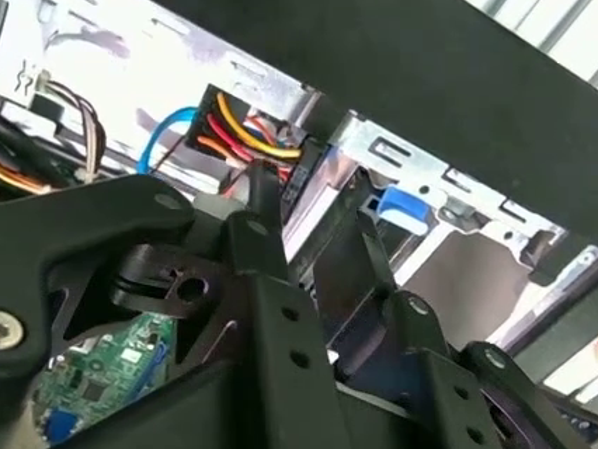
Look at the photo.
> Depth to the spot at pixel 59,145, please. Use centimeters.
32.2
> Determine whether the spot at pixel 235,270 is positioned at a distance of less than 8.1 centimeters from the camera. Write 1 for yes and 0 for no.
0
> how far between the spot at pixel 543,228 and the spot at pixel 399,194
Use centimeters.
4.5
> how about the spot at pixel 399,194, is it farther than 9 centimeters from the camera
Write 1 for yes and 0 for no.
1
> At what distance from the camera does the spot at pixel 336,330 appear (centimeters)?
13.5
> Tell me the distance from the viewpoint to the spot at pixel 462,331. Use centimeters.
24.2
